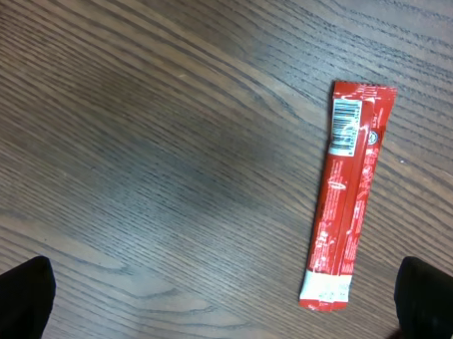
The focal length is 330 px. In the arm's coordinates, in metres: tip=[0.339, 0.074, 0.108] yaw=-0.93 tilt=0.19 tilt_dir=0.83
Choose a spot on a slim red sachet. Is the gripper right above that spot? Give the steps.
Slim red sachet: pixel (363, 101)
Where the gripper would land: (225, 163)
Error right in the picture ≈ 0.080 m
Error up in the picture ≈ 0.042 m
Picture right, in the arm's axes = (cos(yaw), sin(yaw)) = (cos(-0.93), sin(-0.93)) = (0.598, -0.802)
Picture up, in the arm's axes = (-sin(yaw), cos(yaw)) = (0.802, 0.598)
Move = error right * picture right + error up * picture up = 0.080 * (0.598, -0.802) + 0.042 * (0.802, 0.598) = (0.082, -0.039) m
Target = tip + move = (0.339, 0.074) + (0.082, -0.039) = (0.421, 0.035) m
Distance to move = sqrt(0.082^2 + (-0.039)^2) = 0.091 m
Lined up (within 0.02 m)? 0.091 >= 0.02, so no
